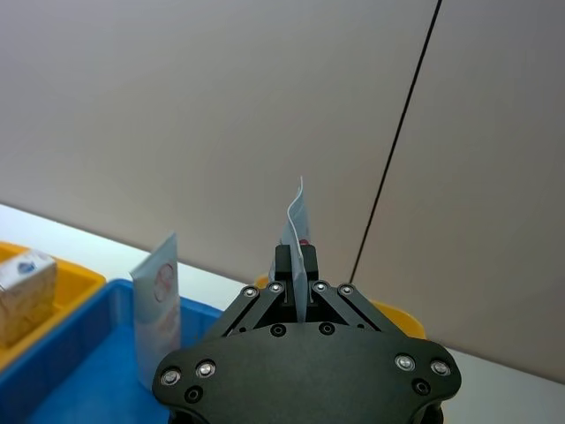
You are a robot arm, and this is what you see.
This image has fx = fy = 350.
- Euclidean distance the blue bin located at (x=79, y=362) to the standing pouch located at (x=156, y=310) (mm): 144
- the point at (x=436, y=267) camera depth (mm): 463
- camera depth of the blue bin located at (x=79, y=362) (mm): 370
